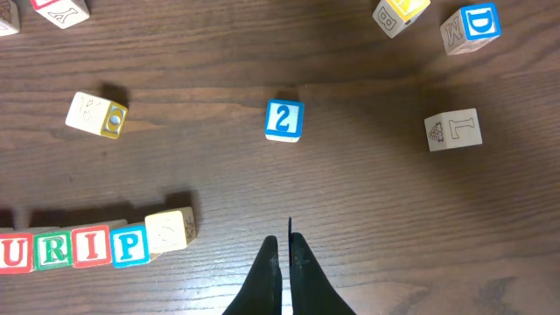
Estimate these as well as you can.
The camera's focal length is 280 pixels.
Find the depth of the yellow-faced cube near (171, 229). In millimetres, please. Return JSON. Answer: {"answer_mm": 223}
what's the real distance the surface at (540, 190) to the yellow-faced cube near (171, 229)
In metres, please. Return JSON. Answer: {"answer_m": 0.329}
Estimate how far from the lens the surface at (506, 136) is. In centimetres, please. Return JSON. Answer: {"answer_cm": 26.3}
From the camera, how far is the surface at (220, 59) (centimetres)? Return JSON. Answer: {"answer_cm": 26.6}
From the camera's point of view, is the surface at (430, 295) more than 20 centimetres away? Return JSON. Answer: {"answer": true}
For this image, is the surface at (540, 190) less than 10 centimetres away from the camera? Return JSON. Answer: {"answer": false}
